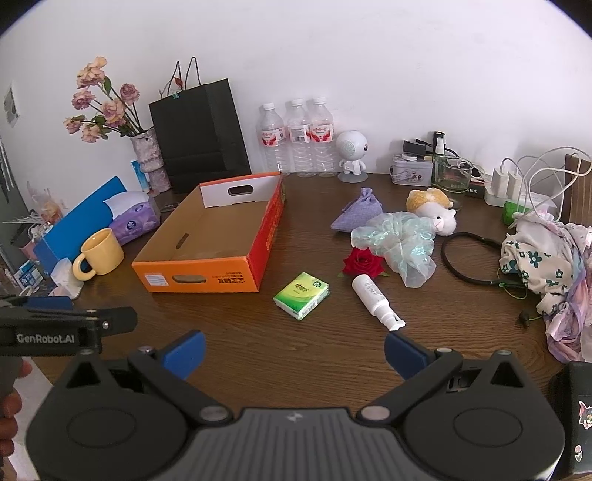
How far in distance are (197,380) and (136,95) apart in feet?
2.593

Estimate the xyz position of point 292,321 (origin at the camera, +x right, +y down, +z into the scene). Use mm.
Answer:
(-6, 73, 372)

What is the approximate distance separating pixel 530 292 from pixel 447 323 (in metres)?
0.177

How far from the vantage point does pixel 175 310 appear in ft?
1.378

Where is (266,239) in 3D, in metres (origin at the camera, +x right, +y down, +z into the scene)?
(-0.050, -0.047, 0.468)

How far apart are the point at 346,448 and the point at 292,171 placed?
794mm

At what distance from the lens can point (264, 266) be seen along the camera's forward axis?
461 mm

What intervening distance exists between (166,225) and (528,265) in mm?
665

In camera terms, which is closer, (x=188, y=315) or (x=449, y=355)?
(x=449, y=355)

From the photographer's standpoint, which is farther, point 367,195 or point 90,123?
point 90,123

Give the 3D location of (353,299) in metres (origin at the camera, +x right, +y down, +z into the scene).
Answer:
(0.082, 0.046, 0.385)

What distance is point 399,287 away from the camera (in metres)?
0.388

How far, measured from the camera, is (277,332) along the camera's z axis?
0.361 meters

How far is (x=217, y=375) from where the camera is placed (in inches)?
12.62

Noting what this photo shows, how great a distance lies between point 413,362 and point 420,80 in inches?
27.35

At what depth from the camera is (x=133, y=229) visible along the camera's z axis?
0.614 m

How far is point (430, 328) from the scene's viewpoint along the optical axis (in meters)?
0.324

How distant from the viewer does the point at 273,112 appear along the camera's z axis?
2.170 ft

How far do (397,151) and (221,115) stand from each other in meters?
0.482

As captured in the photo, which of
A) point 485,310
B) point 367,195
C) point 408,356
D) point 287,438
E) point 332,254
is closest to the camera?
point 287,438

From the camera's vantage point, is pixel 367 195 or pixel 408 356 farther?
pixel 367 195

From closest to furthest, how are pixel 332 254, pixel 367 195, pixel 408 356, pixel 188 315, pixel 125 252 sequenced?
pixel 408 356 < pixel 188 315 < pixel 332 254 < pixel 367 195 < pixel 125 252

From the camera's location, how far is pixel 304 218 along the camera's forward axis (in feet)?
1.888
